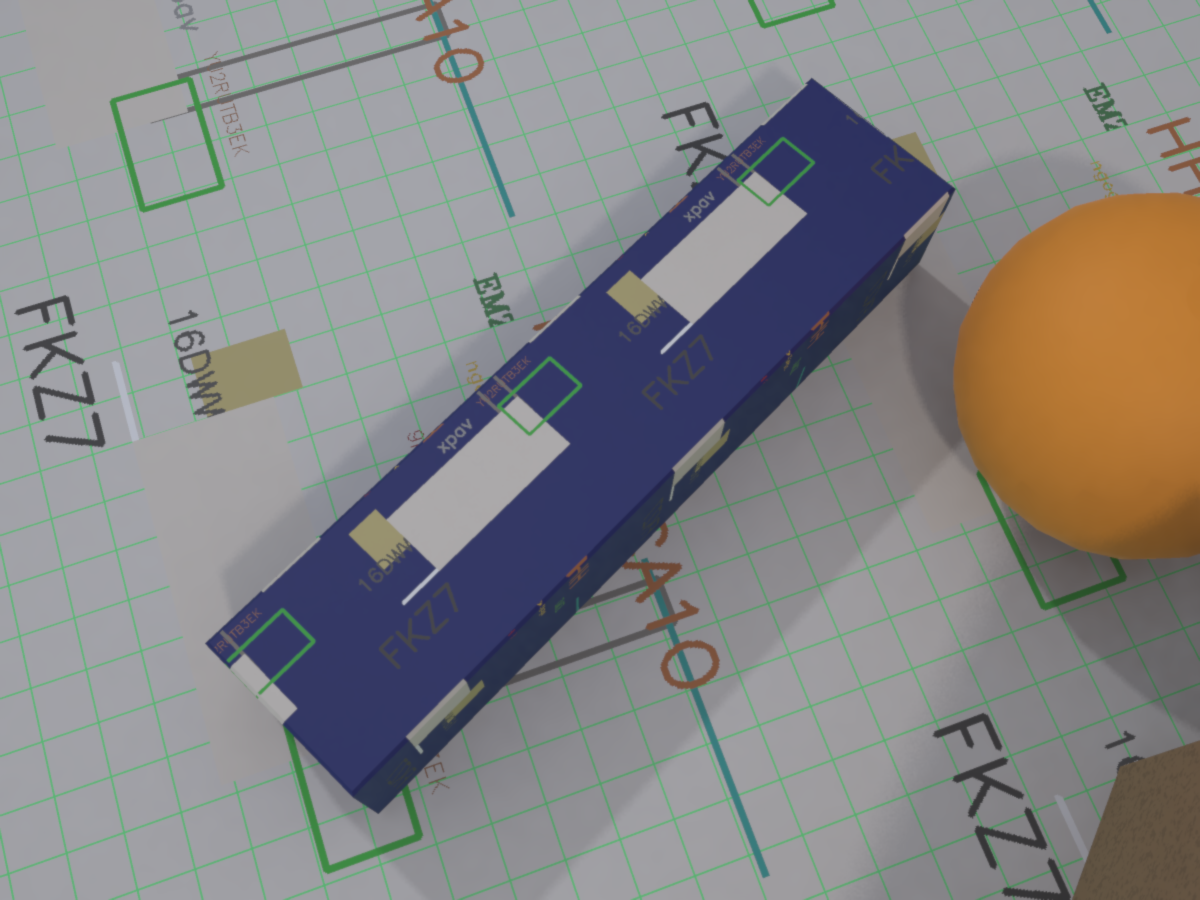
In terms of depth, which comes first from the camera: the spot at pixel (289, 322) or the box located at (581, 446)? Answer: The spot at pixel (289, 322) and the box located at (581, 446) differ in depth, and the closer of them is the box located at (581, 446).
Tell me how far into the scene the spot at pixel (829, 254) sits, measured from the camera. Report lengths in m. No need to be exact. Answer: The distance from the camera to the spot at pixel (829, 254) is 0.30 m.
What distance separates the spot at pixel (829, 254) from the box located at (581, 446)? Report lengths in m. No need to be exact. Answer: The Euclidean distance from the spot at pixel (829, 254) to the box located at (581, 446) measures 0.07 m.
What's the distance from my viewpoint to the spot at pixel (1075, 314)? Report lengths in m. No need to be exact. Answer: From the lens, the spot at pixel (1075, 314) is about 0.26 m away.
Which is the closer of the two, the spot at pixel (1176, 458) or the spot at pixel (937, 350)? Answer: Between the spot at pixel (937, 350) and the spot at pixel (1176, 458), the nearer to the camera turns out to be the spot at pixel (1176, 458).
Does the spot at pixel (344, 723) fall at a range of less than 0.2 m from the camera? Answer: No.
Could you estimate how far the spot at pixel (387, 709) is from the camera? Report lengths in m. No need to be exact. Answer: Seen from the camera, the spot at pixel (387, 709) lies at a depth of 0.26 m.
